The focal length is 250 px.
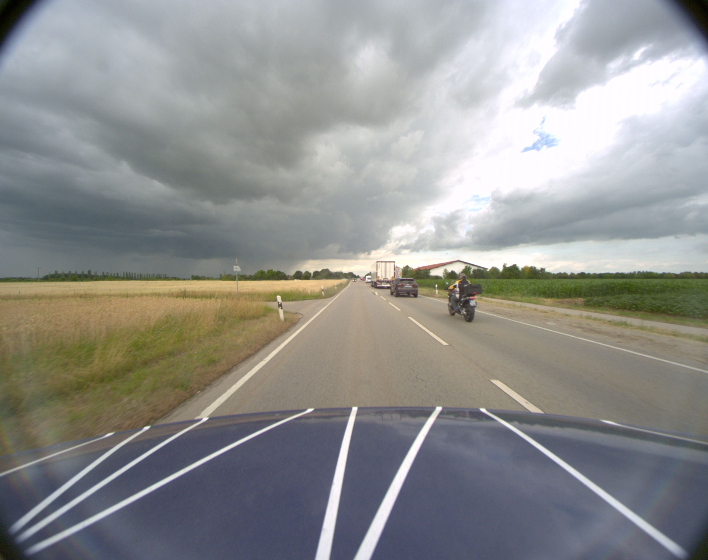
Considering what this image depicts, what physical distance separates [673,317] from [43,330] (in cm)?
2250

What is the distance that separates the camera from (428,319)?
9.86 meters

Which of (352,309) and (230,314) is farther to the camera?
(352,309)

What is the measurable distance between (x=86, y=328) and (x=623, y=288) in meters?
32.1

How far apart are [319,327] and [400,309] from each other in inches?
210

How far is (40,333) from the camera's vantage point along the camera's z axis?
620 cm

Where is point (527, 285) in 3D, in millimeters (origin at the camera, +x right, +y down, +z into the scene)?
(16403, 255, 23677)

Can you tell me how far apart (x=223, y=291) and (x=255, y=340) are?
1735 cm

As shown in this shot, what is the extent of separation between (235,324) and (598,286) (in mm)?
26346

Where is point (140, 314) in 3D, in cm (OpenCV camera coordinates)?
(-786, 114, 910)

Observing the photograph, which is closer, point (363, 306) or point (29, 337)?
point (29, 337)

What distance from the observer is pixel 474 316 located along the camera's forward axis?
790 cm

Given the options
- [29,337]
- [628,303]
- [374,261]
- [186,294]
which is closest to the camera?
[29,337]

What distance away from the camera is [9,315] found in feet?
30.6

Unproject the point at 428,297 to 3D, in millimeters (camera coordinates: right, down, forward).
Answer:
(6260, 1239, 21310)

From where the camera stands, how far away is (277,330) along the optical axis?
774 centimetres

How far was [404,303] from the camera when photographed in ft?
52.8

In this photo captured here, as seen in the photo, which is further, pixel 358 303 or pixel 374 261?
pixel 374 261

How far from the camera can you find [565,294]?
780 inches

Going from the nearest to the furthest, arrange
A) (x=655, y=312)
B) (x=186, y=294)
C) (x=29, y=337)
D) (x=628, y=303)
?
(x=29, y=337), (x=655, y=312), (x=628, y=303), (x=186, y=294)

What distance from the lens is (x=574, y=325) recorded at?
8.76 meters

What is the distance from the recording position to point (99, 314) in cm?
823

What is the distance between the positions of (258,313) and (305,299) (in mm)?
9539
